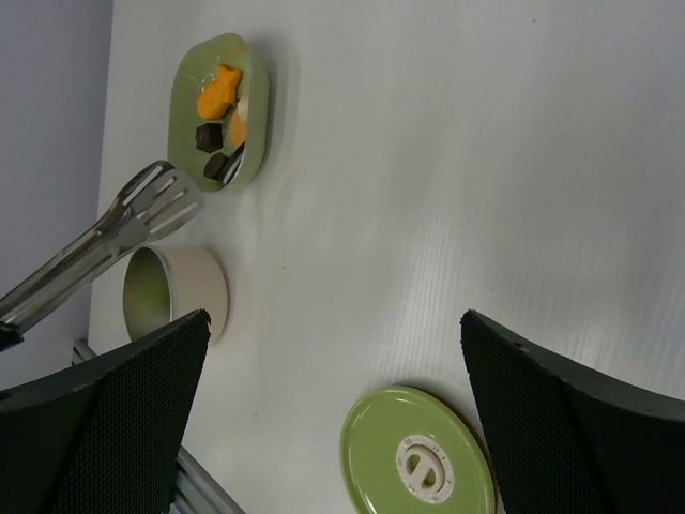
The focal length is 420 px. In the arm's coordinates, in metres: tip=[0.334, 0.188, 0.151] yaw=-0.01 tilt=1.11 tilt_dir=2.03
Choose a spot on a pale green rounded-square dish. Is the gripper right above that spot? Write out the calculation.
Pale green rounded-square dish: at (227, 50)
Spot straight below the gripper: (485, 304)
Error right in the picture ≈ -0.232 m
Error up in the picture ≈ 0.228 m
Picture right, in the arm's axes = (cos(yaw), sin(yaw)) = (cos(-0.01), sin(-0.01)) = (1.000, -0.010)
Picture up, in the arm's axes = (-sin(yaw), cos(yaw)) = (0.010, 1.000)
Move = error right * picture right + error up * picture up = -0.232 * (1.000, -0.010) + 0.228 * (0.010, 1.000) = (-0.230, 0.230) m
Target = tip + move = (0.334, 0.188) + (-0.230, 0.230) = (0.104, 0.418) m
Length of the move = sqrt((-0.230)^2 + 0.230^2) = 0.325 m
Lined up (within 0.02 m)? 0.325 >= 0.02, so no
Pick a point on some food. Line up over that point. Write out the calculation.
Food: at (219, 93)
Spot straight below the gripper: (485, 304)
Error right in the picture ≈ -0.258 m
Error up in the picture ≈ 0.196 m
Picture right, in the arm's axes = (cos(yaw), sin(yaw)) = (cos(-0.01), sin(-0.01)) = (1.000, -0.010)
Picture up, in the arm's axes = (-sin(yaw), cos(yaw)) = (0.010, 1.000)
Move = error right * picture right + error up * picture up = -0.258 * (1.000, -0.010) + 0.196 * (0.010, 1.000) = (-0.256, 0.199) m
Target = tip + move = (0.334, 0.188) + (-0.256, 0.199) = (0.078, 0.387) m
Length of the move = sqrt((-0.256)^2 + 0.199^2) = 0.324 m
Lined up before the move (within 0.02 m)? 0.324 >= 0.02, so no
